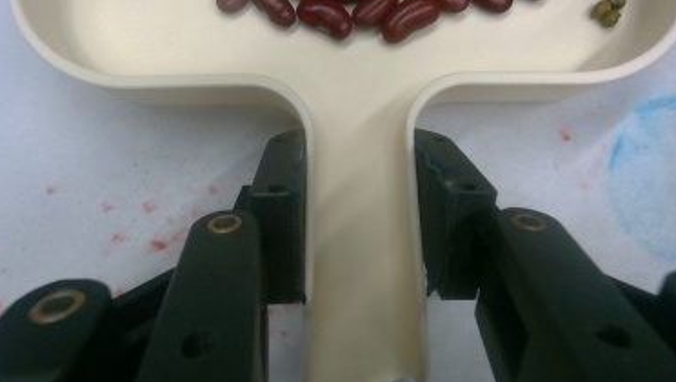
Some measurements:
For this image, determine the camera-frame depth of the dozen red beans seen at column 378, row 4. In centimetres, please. 10.4 centimetres
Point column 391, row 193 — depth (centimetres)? 10.0 centimetres
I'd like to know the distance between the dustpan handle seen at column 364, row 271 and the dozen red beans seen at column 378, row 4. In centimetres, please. 7.0 centimetres
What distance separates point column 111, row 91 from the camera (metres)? 0.090 metres
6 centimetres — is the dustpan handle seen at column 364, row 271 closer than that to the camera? no
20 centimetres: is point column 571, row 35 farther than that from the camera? no
